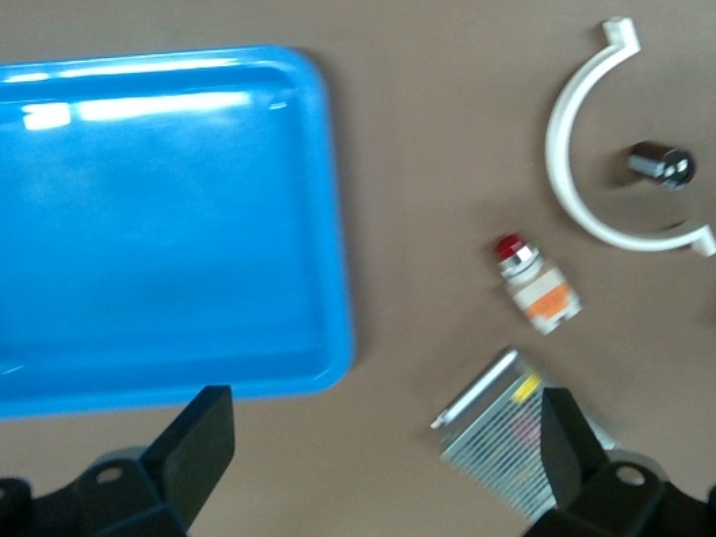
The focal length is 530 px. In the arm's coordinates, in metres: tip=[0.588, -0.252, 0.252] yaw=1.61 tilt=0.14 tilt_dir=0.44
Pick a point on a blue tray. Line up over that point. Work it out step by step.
Blue tray: at (164, 246)
Where the gripper would land: (389, 227)
Gap right in the picture ~ -0.177 m
Gap up in the picture ~ -0.009 m
Picture right, in the arm's axes = (cos(yaw), sin(yaw)) = (cos(1.61), sin(1.61)) = (-0.039, 0.999)
Picture up, in the arm's axes = (-sin(yaw), cos(yaw)) = (-0.999, -0.039)
Move = gap right * picture right + gap up * picture up = -0.177 * (-0.039, 0.999) + (-0.009) * (-0.999, -0.039) = (0.016, -0.176) m
Target = tip + move = (0.588, -0.252) + (0.016, -0.176) = (0.604, -0.428) m
Distance to move = sqrt(0.016**2 + (-0.176)**2) = 0.177 m
Lined up before the move (within 0.02 m)? 0.177 >= 0.02, so no
